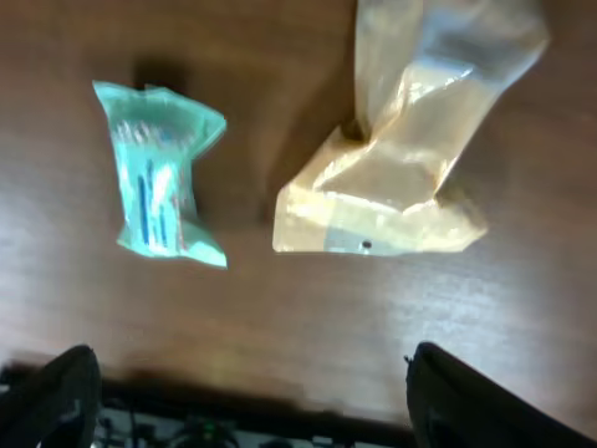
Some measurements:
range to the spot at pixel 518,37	23.5 centimetres
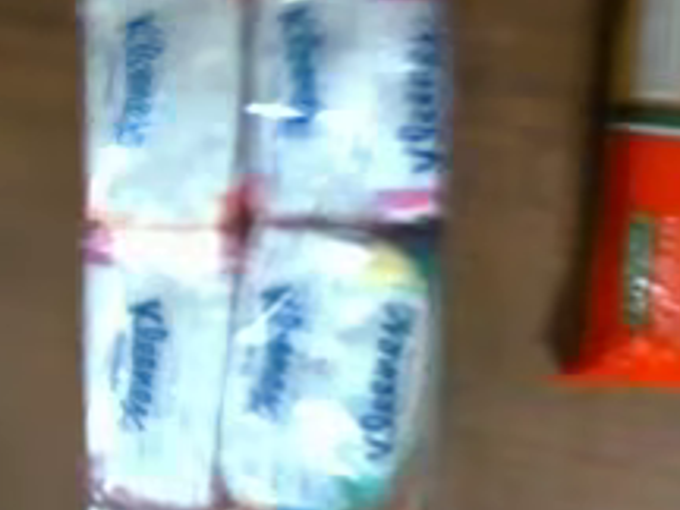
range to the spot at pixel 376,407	19.5 centimetres
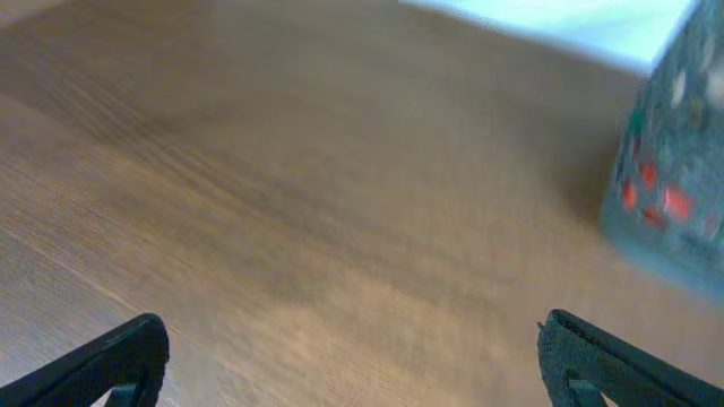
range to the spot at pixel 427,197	31.5 centimetres
